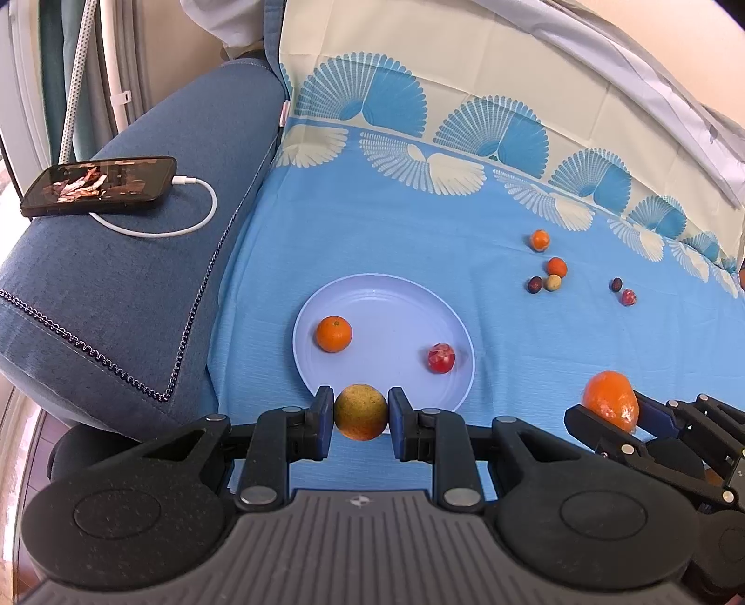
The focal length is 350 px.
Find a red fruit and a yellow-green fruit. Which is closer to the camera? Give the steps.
Red fruit: at (441, 358), depth ≈ 36.1 cm
Yellow-green fruit: at (361, 408), depth ≈ 13.2 cm
Comparison: 13.2 < 36.1
Closer: yellow-green fruit
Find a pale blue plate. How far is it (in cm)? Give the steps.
Pixel: (394, 316)
Endpoints: (295, 325), (473, 352)
Size in pixels = √((473 - 295)² + (352 - 325)²) = 180 px
Real size ≈ 19.9 cm
Distance from the camera = focal length × real size / size in pixels = 350 × 19.9 / 180 = 38.7 cm
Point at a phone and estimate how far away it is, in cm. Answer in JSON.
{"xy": [128, 183], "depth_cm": 24.0}
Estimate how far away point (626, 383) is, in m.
0.150
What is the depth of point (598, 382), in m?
0.157
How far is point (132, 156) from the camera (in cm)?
28.0
